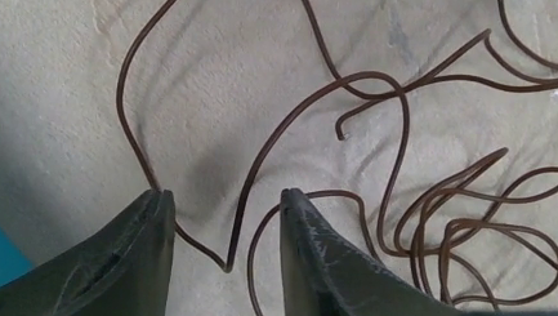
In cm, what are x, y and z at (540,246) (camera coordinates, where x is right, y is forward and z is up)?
(9.5, 21.0, -3.2)

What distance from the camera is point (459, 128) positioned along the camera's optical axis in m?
0.193

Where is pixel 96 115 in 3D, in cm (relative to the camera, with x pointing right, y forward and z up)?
(-5.5, 16.4, 1.3)

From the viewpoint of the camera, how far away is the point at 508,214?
0.669ft

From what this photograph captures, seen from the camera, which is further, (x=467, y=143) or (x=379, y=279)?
(x=467, y=143)

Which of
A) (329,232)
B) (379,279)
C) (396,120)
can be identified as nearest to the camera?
(379,279)

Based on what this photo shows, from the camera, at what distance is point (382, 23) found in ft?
0.589

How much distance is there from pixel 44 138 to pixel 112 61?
3.1 cm

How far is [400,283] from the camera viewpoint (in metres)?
0.089

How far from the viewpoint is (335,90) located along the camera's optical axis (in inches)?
7.10

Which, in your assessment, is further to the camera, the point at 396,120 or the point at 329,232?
the point at 396,120

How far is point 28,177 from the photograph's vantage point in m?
0.163

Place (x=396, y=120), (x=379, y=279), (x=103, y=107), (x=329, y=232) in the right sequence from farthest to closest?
1. (x=396, y=120)
2. (x=103, y=107)
3. (x=329, y=232)
4. (x=379, y=279)

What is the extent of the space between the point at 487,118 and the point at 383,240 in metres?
0.056

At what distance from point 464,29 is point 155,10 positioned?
0.103 meters

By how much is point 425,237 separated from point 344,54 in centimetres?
7.0

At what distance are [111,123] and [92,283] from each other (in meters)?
0.090

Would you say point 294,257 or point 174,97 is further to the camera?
point 174,97

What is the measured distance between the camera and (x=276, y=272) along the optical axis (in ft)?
0.616

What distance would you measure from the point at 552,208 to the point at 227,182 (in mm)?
120

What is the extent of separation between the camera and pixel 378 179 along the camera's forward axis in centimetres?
19.0

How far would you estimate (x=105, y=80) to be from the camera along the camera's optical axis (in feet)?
0.535

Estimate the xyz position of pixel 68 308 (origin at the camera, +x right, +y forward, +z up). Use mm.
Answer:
(-27, 71, -19)
